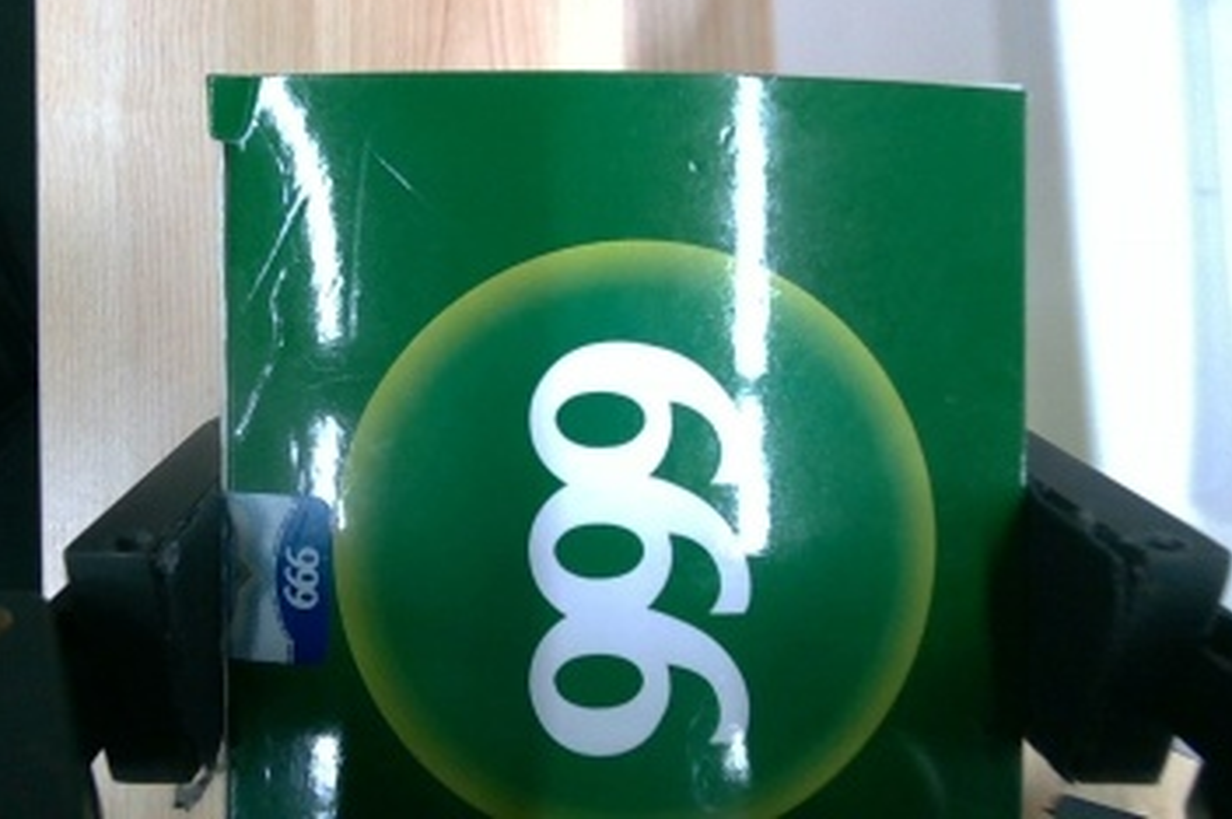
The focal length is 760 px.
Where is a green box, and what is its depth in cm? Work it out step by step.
Pixel: (624, 302)
Edge pixels: (229, 446), (1020, 446)
Apparent span = 1020 - 229 = 791 px
True span: about 7.7 cm
Depth = focal length * true span / apparent span = 760 * 7.7 / 791 = 7.4 cm
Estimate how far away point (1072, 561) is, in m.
0.069
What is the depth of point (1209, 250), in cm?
25.9
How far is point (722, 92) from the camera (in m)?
0.071
